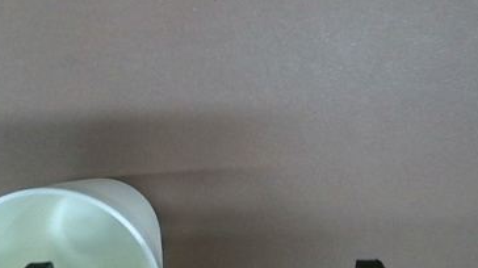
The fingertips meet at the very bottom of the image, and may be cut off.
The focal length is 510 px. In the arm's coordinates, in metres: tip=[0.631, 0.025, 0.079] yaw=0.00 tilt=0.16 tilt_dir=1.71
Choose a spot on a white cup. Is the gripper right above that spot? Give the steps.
White cup: pixel (93, 227)
Spot straight below the gripper: (218, 212)
Error right in the image ≈ -0.060 m
Error up in the image ≈ -0.006 m
Image right, in the arm's axes = (cos(yaw), sin(yaw)) = (cos(0.00), sin(0.00)) = (1.000, 0.000)
Image up, in the arm's axes = (-sin(yaw), cos(yaw)) = (0.000, 1.000)
Move = error right * image right + error up * image up = -0.060 * (1.000, 0.000) + (-0.006) * (0.000, 1.000) = (-0.060, -0.006) m
New position = tip + move = (0.631, 0.025) + (-0.060, -0.006) = (0.571, 0.019) m
Distance to move = sqrt((-0.060)^2 + (-0.006)^2) = 0.060 m
Lined up (within 0.02 m)? 0.060 >= 0.02, so no
